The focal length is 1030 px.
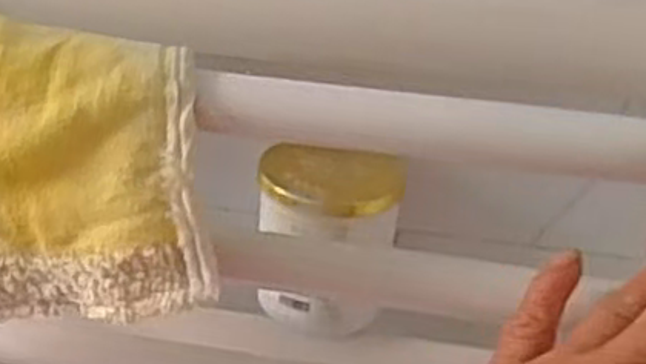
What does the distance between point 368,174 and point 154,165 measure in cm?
18.7

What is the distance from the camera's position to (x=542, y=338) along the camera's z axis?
345mm

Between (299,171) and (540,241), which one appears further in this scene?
(540,241)

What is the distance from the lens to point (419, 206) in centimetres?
58.4

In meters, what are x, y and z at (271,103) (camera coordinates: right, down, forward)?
(-0.018, -0.027, 0.358)

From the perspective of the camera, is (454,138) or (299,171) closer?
(454,138)

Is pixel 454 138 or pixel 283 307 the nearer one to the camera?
pixel 454 138

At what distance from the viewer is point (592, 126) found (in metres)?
0.358

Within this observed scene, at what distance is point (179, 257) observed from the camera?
1.165 ft

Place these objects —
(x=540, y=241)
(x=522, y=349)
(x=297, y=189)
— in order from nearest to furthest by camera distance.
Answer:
(x=522, y=349)
(x=297, y=189)
(x=540, y=241)

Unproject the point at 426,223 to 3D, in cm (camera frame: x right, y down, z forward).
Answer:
(5.8, 2.3, 58.5)

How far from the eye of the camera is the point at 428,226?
585 millimetres

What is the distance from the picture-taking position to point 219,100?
1.157 ft

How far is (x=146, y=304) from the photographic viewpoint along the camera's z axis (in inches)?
14.06

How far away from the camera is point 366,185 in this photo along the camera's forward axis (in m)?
0.518

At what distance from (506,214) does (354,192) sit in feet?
0.347

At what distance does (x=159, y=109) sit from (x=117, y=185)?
0.031 metres

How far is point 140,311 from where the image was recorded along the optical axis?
0.357 m

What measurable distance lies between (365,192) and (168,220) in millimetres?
181

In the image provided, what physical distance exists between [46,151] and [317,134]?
0.310ft

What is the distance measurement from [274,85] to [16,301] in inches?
5.05

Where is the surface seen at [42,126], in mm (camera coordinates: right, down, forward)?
(-97, -19, 349)

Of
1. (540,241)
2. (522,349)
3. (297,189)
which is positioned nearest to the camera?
(522,349)
